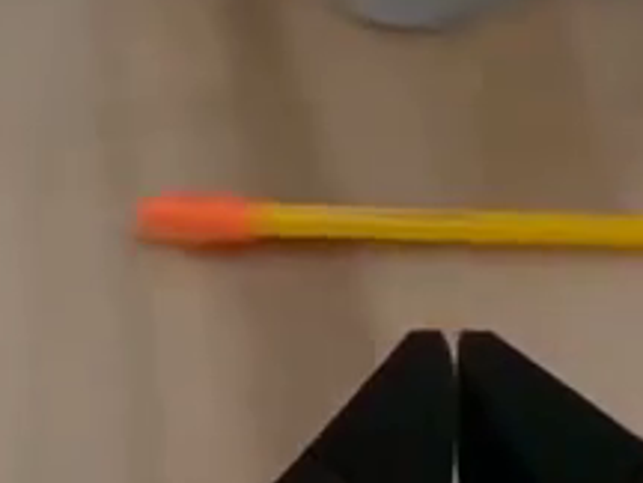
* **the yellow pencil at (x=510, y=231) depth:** 21.7 centimetres
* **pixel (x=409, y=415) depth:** 8.1 centimetres
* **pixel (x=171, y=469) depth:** 19.0 centimetres
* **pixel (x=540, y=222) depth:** 21.8 centimetres
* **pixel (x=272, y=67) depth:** 23.5 centimetres
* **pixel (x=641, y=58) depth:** 25.1 centimetres
